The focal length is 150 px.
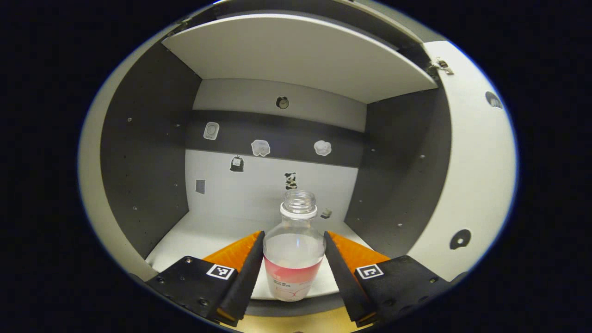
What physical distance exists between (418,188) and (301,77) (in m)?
0.357

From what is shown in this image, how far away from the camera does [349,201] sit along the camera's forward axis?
0.404 meters

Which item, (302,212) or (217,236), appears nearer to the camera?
(302,212)

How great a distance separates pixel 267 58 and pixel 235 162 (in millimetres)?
271

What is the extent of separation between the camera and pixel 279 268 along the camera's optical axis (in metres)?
0.098

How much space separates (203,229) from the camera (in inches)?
10.89

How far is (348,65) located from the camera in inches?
7.69

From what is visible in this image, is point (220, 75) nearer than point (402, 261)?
No

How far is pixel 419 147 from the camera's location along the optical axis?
199 millimetres

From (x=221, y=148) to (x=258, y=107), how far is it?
0.141 m

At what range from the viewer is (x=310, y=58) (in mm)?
195

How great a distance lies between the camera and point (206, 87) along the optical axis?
0.274 m

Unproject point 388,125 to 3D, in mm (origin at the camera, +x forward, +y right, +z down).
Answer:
(287, 219, -118)

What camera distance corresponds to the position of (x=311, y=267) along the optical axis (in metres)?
0.102

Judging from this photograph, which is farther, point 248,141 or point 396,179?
point 248,141

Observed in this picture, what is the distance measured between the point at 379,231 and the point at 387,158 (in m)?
0.186

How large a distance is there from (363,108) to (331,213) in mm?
360

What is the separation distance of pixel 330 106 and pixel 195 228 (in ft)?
1.599

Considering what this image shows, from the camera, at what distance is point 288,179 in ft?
1.174

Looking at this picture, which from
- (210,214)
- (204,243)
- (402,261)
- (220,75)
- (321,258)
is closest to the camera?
(402,261)

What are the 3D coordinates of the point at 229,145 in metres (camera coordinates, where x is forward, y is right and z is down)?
(0.317, -0.156, -0.062)

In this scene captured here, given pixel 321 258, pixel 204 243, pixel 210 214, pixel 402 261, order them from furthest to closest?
pixel 210 214, pixel 204 243, pixel 321 258, pixel 402 261

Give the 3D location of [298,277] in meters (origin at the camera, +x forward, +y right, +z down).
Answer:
(0.101, 0.002, 0.114)
